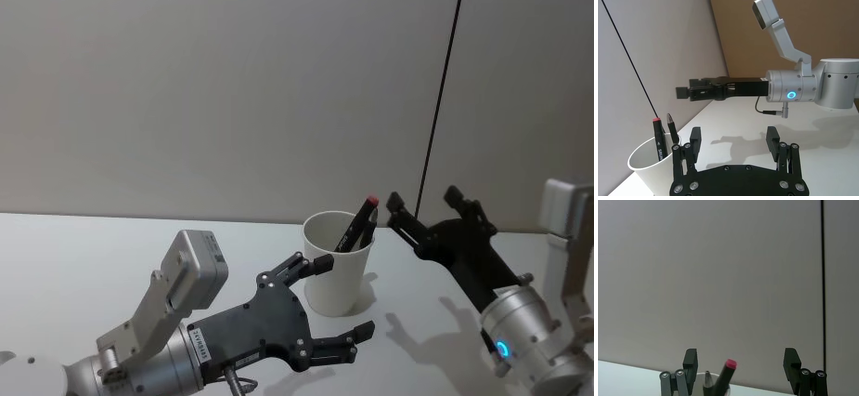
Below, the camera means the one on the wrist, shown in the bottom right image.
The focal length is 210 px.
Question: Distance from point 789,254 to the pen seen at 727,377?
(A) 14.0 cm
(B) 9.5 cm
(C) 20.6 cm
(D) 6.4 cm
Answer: (C) 20.6 cm

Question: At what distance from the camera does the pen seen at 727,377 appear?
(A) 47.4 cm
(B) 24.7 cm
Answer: (B) 24.7 cm

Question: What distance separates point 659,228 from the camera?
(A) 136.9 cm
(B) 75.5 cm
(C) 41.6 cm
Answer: (C) 41.6 cm

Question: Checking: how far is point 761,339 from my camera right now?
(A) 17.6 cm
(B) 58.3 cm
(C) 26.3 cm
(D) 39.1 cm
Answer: (D) 39.1 cm

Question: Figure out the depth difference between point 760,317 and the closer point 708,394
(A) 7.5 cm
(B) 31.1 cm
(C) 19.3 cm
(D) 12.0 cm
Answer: (D) 12.0 cm

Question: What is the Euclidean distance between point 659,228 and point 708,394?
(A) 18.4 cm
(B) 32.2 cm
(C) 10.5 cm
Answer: (B) 32.2 cm

